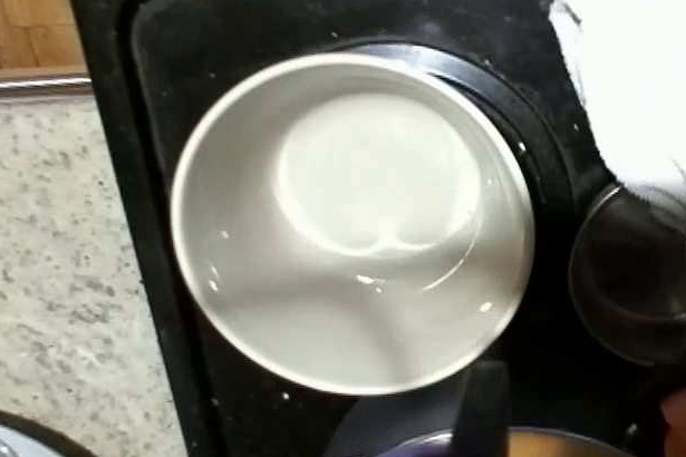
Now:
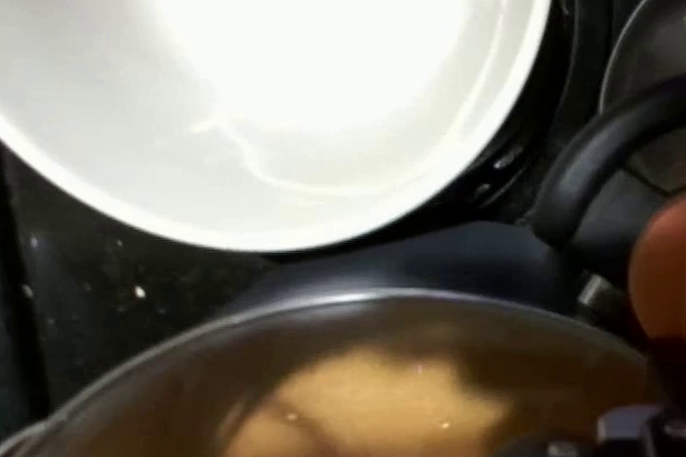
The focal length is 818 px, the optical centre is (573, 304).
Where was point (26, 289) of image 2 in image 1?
[214, 401]
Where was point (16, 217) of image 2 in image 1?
[206, 359]
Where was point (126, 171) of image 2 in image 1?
[303, 354]
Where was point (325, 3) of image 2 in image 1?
[395, 224]
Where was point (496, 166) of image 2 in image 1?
hidden
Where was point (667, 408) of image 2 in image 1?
on the gripper
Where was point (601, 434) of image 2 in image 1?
on the gripper
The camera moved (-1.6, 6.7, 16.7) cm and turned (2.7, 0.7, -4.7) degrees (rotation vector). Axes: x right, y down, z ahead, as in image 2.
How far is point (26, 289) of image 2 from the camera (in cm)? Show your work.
In image 1: (214, 401)
Lens distortion: small
Corrected for the turn = (214, 401) rotated by (-2.7, -0.7, 4.7) degrees = (191, 410)
Disparity in x = 191 - 26 = 165 px
Pixels from centre = 191 - 573 = -382 px
Depth = (focal length · move right - pixels from centre · move ahead) / disparity = (818 · (-1.6) - (-382) · 16.7) / 165 = (-1308.8 - (-6379.4)) / 165 = 5070.6 / 165 = 30.7 cm
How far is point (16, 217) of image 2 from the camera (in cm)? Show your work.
In image 1: (206, 359)
Lens distortion: small
Corrected for the turn = (206, 359) rotated by (-2.7, -0.7, 4.7) degrees = (188, 367)
Disparity in x = 188 - 16 = 172 px
Pixels from centre = 188 - 573 = -385 px
Depth = (focal length · move right - pixels from centre · move ahead) / disparity = (818 · (-1.6) - (-385) · 16.7) / 172 = (-1308.8 - (-6429.5)) / 172 = 5120.7 / 172 = 29.8 cm
